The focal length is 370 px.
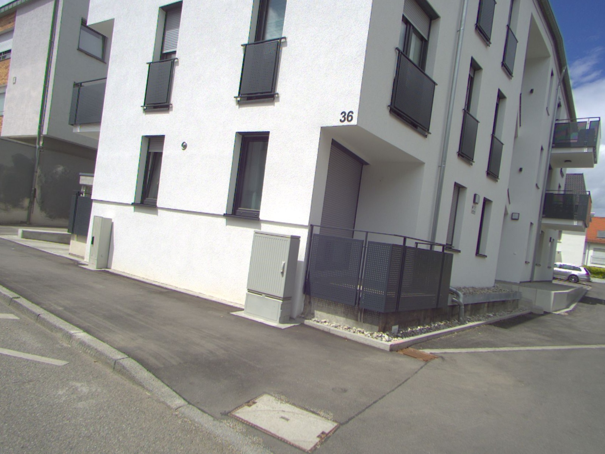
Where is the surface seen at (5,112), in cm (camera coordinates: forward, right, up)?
(1792, -1448, 538)

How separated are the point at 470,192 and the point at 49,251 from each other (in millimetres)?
11797

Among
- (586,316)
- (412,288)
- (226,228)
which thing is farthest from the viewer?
(586,316)

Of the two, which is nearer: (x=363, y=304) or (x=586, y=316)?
(x=363, y=304)

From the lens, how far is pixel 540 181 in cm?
1551

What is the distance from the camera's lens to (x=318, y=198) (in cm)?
653

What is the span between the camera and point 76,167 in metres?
17.3

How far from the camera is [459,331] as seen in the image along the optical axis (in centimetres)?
719

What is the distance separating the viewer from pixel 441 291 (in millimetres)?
7001

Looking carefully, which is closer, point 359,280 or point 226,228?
point 359,280

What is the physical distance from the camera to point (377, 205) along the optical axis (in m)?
8.40

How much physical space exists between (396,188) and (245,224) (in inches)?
134

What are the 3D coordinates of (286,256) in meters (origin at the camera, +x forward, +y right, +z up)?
(5.91, -0.25, -0.45)

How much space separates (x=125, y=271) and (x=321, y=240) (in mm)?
5229

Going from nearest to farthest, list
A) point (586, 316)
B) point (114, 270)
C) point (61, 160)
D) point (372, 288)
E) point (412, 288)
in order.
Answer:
point (372, 288) < point (412, 288) < point (114, 270) < point (586, 316) < point (61, 160)

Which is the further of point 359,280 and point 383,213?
point 383,213

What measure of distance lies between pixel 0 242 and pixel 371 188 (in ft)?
36.0

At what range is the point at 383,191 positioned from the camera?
328 inches

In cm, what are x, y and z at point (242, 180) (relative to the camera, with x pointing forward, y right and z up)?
(740, -120, 88)

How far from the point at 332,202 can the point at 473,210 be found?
4.72m

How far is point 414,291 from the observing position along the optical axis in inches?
244

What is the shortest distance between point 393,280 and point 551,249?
20.5m

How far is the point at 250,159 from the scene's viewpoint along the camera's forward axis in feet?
25.0
